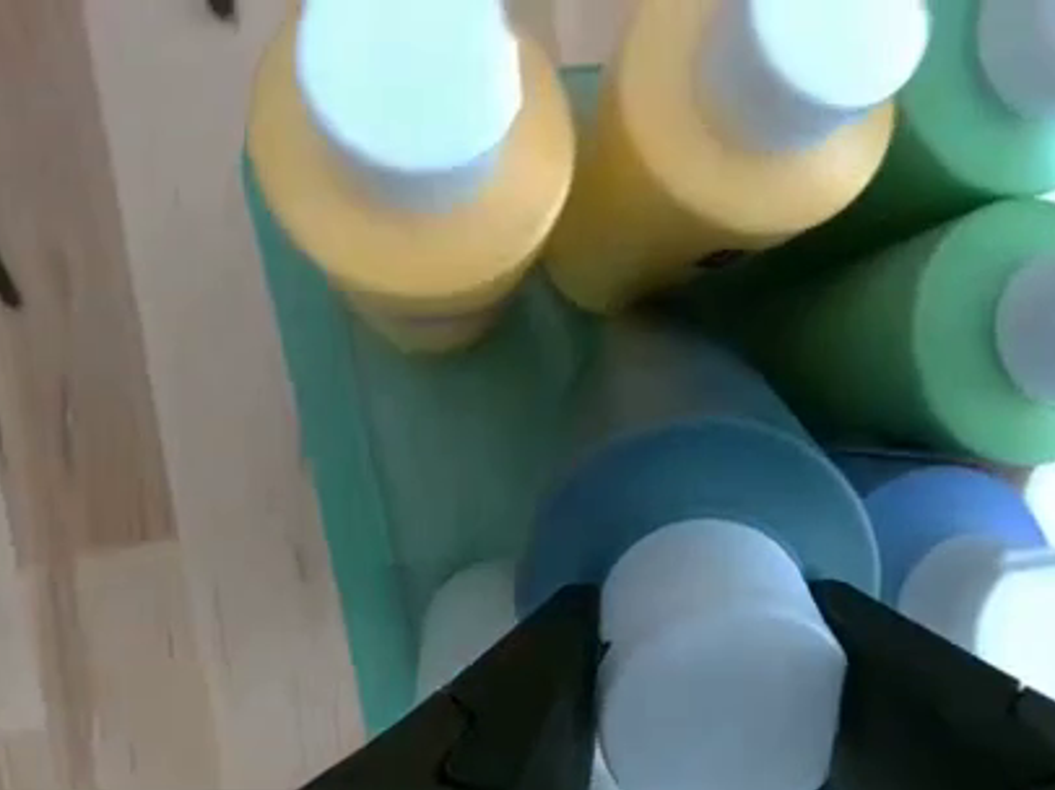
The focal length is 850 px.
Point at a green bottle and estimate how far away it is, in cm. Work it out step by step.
Position in the image: (973, 346)
Edge pixels: (944, 227), (1043, 462)
Size in the image = √((1043 − 944)² + (462 − 227)²) = 255 px
Real size ≈ 4.6 cm
Depth = focal length × real size ÷ size in the image = 850 × 4.6 ÷ 255 = 15.3 cm
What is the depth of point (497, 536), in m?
0.27
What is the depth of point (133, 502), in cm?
25.0
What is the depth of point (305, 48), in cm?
10.0
